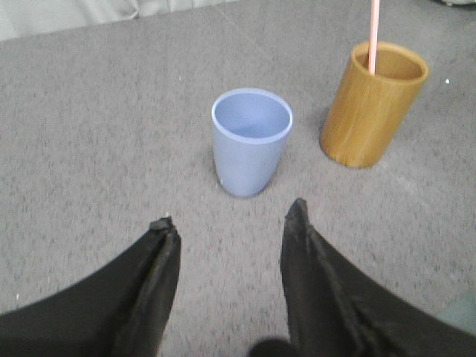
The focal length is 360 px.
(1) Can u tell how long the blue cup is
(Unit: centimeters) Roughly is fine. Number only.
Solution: 12
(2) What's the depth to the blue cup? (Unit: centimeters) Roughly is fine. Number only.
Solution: 40
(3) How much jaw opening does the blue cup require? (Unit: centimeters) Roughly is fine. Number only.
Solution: 7
